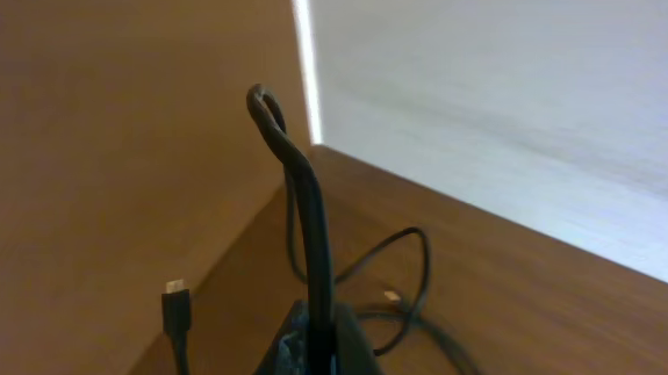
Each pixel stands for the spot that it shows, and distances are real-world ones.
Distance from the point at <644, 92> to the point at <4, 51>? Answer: ~42.9 cm
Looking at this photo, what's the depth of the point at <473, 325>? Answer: ~40.0 cm
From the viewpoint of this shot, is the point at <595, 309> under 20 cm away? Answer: No
